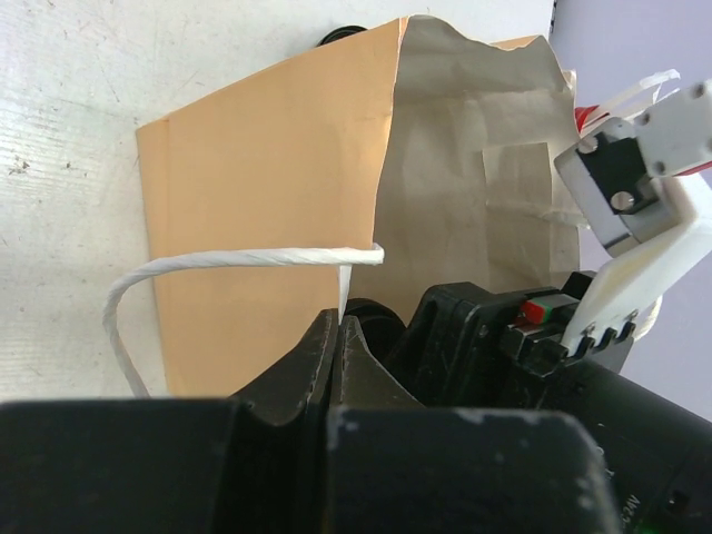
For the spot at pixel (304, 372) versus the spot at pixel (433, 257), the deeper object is the spot at pixel (433, 257).
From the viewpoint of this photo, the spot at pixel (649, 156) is 12cm away.
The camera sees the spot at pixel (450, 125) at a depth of 24cm.
